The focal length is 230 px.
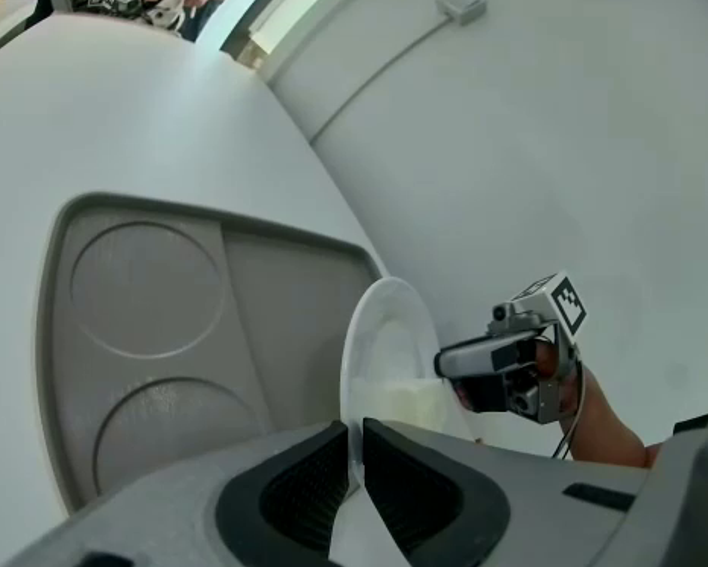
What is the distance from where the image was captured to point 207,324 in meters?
0.13

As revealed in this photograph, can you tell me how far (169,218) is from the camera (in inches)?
5.32

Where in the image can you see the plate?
[386,359]

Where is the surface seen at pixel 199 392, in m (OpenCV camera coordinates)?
(-0.086, 0.059, 0.103)

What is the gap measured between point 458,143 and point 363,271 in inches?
14.26

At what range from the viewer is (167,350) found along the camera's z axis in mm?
101

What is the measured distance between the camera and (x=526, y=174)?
377 millimetres

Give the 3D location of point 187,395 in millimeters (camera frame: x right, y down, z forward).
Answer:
(-90, 59, 98)

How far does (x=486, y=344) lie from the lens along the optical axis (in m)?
0.19

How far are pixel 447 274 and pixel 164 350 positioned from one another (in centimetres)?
48.9

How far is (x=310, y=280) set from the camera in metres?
0.23

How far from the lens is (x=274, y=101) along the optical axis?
51.6cm

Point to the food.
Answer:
(417, 403)

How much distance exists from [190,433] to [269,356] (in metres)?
0.07

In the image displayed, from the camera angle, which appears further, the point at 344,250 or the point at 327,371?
the point at 344,250

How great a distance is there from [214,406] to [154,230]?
12.2 cm

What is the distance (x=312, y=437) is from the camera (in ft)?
0.27

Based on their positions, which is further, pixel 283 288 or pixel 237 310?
pixel 283 288
